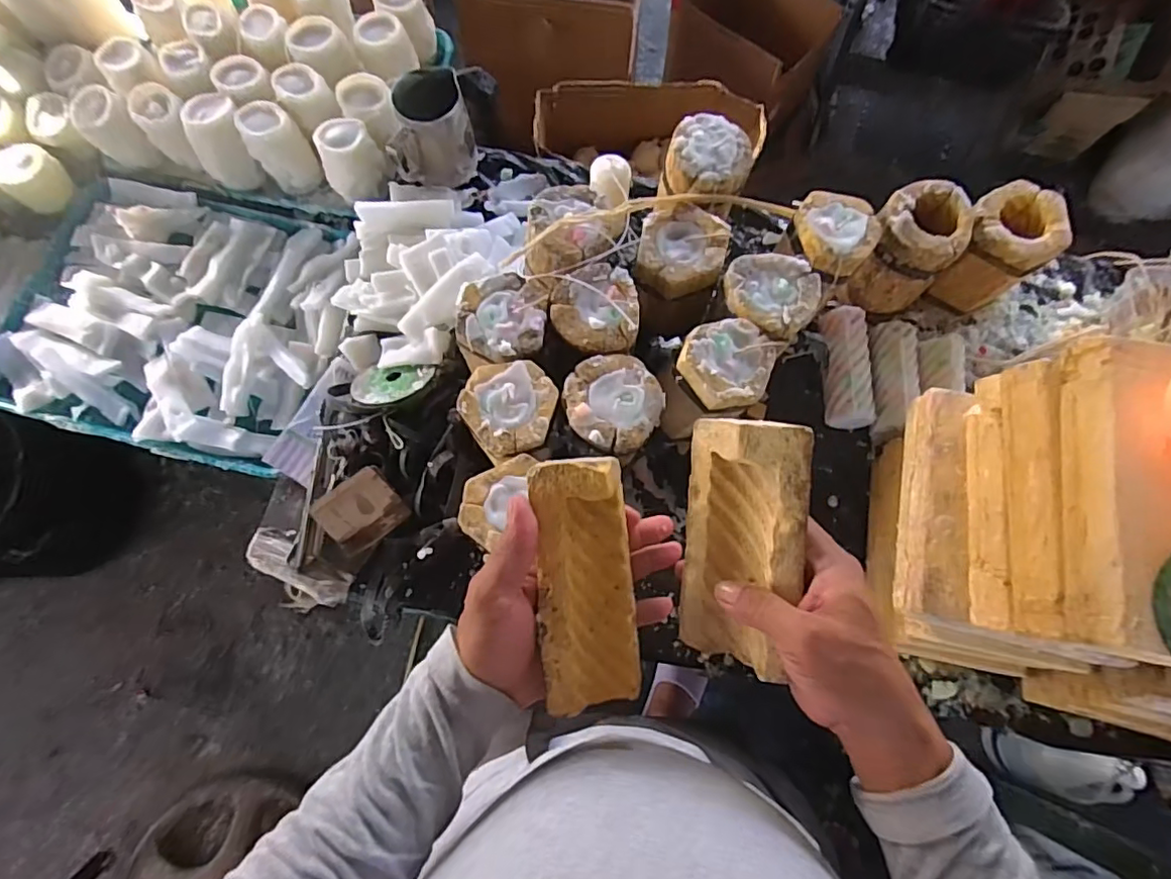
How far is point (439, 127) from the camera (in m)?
0.66
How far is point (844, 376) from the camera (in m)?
0.65
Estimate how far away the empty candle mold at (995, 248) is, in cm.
64.5
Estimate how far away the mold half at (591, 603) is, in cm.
36.1
